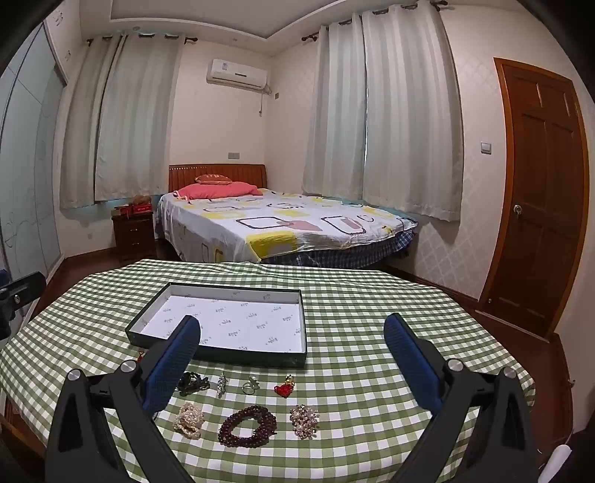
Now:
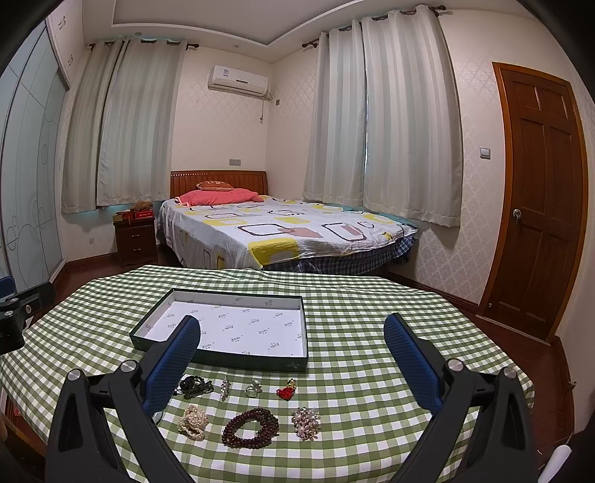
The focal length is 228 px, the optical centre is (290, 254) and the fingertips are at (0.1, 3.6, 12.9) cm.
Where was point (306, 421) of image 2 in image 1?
[305, 420]
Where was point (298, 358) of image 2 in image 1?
[297, 354]
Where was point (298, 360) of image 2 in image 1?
[297, 355]
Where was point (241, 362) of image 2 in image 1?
[238, 358]
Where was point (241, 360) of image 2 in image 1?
[239, 356]
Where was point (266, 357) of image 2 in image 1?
[264, 352]
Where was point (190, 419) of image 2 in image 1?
[185, 417]
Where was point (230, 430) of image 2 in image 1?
[226, 428]
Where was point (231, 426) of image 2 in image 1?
[227, 424]
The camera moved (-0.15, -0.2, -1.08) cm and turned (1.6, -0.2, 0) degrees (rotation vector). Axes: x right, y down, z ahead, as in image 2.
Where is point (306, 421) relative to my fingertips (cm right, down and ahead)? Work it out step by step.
Same point in image 1: (305, 420)
Lens distortion: too large to triangulate
Depth by eye: about 23.4 cm
Right of the camera: about 2.2 cm
Down from the camera: about 21.5 cm
Offset = (right, down, depth) - fingertips = (2.2, 21.5, 23.4) - (0.1, 3.6, 12.9) = (2.1, 17.9, 10.5) cm
Between the fingers? no
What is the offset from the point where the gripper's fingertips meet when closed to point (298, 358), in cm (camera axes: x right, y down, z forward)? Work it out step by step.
Same point in image 1: (297, 354)
Lens distortion: small
Corrected for the turn = (297, 354) rotated by (-1.6, 0.2, 0) degrees = (298, 362)
Shift in y = 362 - 358 = 4 px, too small to triangulate
Depth by eye: about 33.0 cm
Right of the camera: about 1.4 cm
Down from the camera: about 16.2 cm
Offset = (right, down, depth) - fingertips = (1.4, 16.2, 33.0) - (0.1, 3.6, 12.9) = (1.3, 12.6, 20.1) cm
Between the fingers? no
